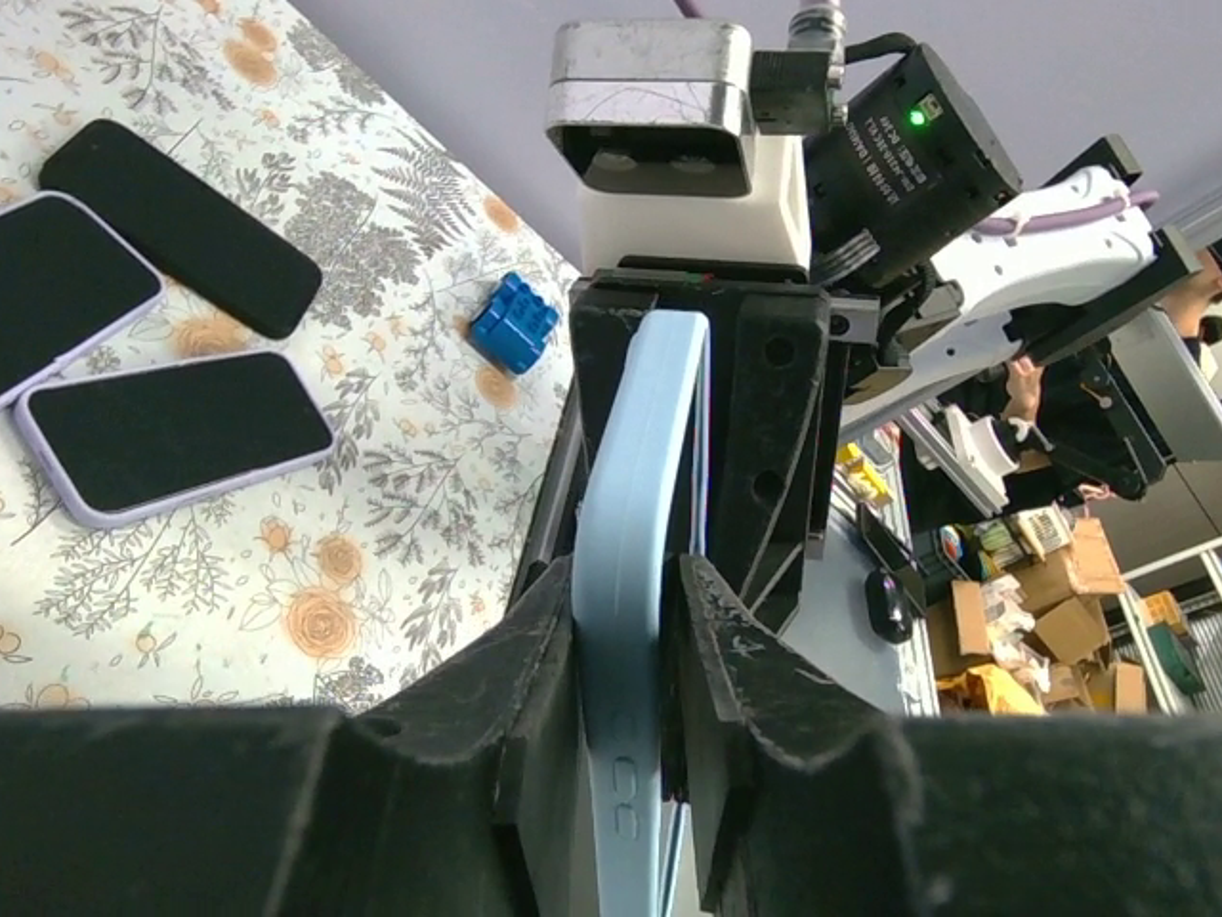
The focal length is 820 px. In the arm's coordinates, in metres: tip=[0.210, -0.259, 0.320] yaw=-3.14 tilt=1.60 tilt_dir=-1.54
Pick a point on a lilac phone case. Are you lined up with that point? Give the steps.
Lilac phone case: at (100, 520)
Where the gripper would land if lowered vertically: (73, 905)
Offset right in the picture ≈ -0.059 m, after correcting for the viewing angle (in raw pixels, the point is right of the landing spot)
Offset up in the picture ≈ 0.149 m
Picture right, in the arm's axes = (cos(yaw), sin(yaw)) = (cos(-3.14), sin(-3.14)) = (-1.000, -0.002)
Picture up, in the arm's axes = (-sin(yaw), cos(yaw)) = (0.002, -1.000)
Move = offset right × picture right + offset up × picture up = -0.059 × (-1.000, -0.002) + 0.149 × (0.002, -1.000) = (0.059, -0.149) m
Target = tip + move = (0.210, -0.259) + (0.059, -0.149) = (0.269, -0.408) m
Distance to move = √(0.059² + (-0.149)²) = 0.160 m
Lined up (within 0.02 m)? 0.160 ≥ 0.02, so no
